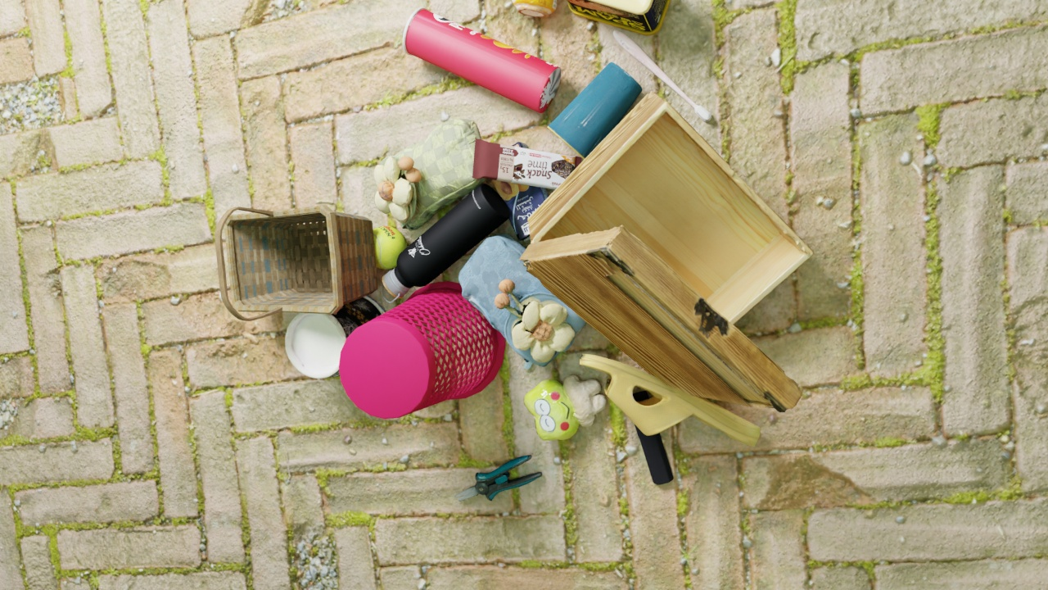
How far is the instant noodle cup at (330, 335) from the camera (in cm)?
114.9
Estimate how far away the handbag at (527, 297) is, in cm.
104.9
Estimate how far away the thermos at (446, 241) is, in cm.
108.0
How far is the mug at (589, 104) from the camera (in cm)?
102.4
